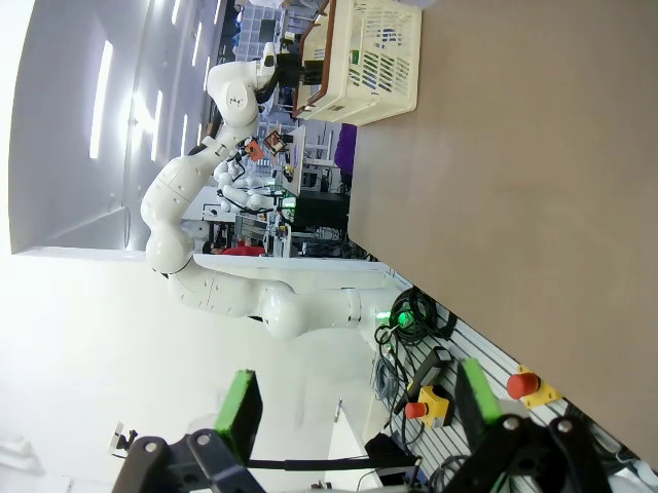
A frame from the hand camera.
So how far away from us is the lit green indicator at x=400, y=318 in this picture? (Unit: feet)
3.1ft
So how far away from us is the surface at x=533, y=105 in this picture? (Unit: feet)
1.4ft
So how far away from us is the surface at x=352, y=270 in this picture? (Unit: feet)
6.8ft
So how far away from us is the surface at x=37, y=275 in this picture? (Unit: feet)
5.1ft
